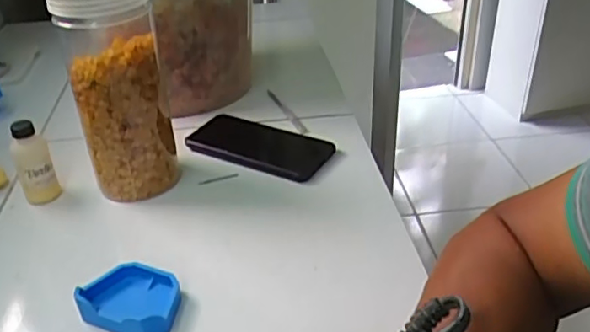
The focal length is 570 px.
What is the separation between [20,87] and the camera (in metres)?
0.898

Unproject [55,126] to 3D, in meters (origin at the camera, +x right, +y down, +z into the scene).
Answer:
(-0.430, -0.070, 1.001)

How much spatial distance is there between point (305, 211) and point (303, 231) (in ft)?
0.074

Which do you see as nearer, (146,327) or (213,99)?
(146,327)

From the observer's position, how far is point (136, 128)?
21.25 inches

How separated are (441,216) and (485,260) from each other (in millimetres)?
1593

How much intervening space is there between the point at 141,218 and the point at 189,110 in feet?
0.713

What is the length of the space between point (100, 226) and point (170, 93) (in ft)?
0.723

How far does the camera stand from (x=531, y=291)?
375mm

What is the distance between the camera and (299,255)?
55.2 centimetres

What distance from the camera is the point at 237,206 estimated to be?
1.911 feet

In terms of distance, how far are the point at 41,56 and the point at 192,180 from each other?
48.6 centimetres

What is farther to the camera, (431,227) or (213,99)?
(431,227)

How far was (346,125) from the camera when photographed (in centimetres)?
71.1

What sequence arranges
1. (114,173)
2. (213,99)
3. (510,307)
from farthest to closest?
(213,99) > (114,173) > (510,307)

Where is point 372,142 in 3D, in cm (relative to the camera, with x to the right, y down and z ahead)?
(21.9, -6.5, 162.7)

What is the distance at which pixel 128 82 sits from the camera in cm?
51.2

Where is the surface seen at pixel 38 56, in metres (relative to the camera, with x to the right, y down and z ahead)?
(-0.426, -0.181, 0.928)

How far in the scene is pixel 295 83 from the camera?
1.209m

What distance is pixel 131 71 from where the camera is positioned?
0.507 m

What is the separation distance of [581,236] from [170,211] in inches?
14.47

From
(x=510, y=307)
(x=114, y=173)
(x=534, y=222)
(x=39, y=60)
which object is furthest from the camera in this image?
(x=39, y=60)

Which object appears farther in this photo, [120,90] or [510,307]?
[120,90]
